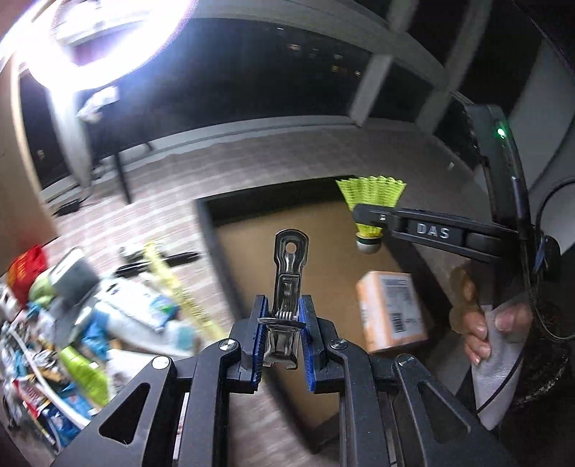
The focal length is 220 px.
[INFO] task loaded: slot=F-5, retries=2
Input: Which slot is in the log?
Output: The slot in the log is F-5.
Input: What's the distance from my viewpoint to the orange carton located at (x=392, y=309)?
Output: Looks like 28.3 centimetres.
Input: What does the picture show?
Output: A black gripper holds a dark, shiny object over an open bin with a small box inside, next to a pile of assorted items and a second gripper holding something yellow-green.
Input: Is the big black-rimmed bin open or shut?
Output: Open
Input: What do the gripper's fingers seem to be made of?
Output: Black plastic
